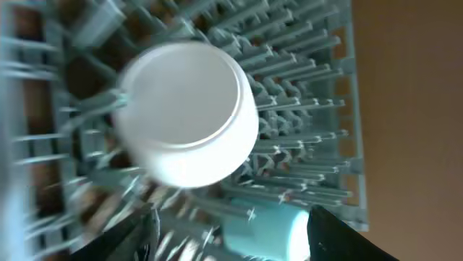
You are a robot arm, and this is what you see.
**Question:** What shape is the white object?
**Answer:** It is short and round, like a squat cylinder with rounded edges.

**Question:** Find the true width of the object near [184, 115]. In millimetres, please. Reply in plain English.
**Answer:** Looks like 97 mm.

**Question:** Need depth of the object near [264, 228] from the camera. In millimetres, please. Reply in plain English.
**Answer:** The camera is 246 mm from the object near [264, 228].

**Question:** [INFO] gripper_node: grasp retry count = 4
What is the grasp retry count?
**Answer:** The grasp retry count is 4.

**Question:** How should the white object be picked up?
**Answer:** Grip its sides gently, clear of the wires.

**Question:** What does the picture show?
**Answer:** A blurry close view of a rounded white object and a light-blue and white item on a wire rack, with dark gripper tips at the bottom edge.

